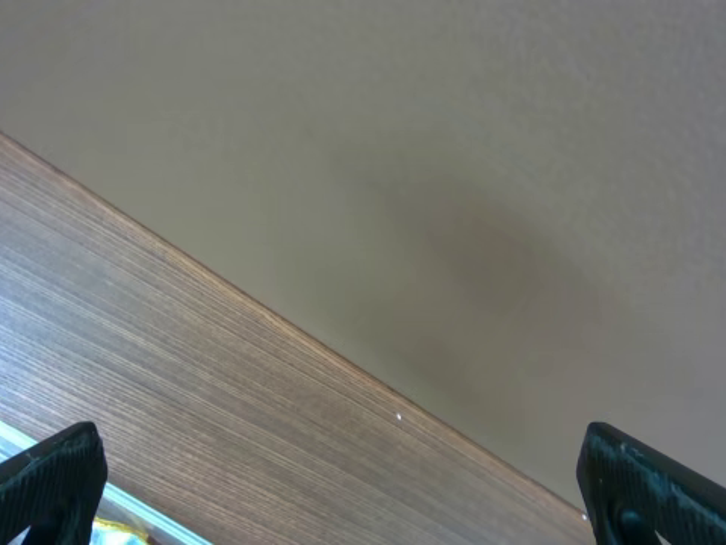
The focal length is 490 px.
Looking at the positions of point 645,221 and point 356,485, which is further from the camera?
point 356,485

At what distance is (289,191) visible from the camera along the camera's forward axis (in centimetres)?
35.4

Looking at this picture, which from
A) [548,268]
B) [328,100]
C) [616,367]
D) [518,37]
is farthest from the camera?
[616,367]

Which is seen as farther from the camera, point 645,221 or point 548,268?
point 548,268

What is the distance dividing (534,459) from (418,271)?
0.294 m

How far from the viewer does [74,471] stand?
0.083 m

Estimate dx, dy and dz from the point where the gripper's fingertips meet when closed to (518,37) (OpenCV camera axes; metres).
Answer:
(0.073, -0.138, 0.124)

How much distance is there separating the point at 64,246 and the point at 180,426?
19.4cm

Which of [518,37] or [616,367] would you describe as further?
[616,367]

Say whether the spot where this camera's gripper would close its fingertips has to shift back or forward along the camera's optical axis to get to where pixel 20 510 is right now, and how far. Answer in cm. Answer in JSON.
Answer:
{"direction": "back", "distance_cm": 2.5}

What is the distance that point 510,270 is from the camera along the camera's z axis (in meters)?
0.334

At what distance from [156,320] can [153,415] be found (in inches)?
3.37

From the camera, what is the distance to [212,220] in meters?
0.418

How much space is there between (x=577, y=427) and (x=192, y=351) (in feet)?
1.179

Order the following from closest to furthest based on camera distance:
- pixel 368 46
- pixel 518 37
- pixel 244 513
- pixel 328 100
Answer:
pixel 518 37 < pixel 368 46 < pixel 328 100 < pixel 244 513

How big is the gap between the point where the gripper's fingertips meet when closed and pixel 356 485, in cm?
41.3

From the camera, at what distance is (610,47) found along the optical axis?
20.9 centimetres

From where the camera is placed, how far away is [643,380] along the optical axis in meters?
0.373

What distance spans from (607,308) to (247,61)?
10.84 inches

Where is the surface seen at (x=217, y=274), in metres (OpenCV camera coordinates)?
(-0.146, 0.002, 0.487)

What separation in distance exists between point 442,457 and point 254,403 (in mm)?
213

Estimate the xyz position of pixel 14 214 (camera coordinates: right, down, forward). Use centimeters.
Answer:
(-31.1, -5.2, 42.3)

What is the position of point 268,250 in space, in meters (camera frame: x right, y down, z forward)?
(-0.082, -0.019, 0.421)

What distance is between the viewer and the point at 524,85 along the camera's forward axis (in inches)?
9.25

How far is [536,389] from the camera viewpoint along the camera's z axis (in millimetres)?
433

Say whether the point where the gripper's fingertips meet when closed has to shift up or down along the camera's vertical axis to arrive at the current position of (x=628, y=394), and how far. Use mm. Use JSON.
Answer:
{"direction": "down", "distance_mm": 62}

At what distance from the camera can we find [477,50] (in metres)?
0.230
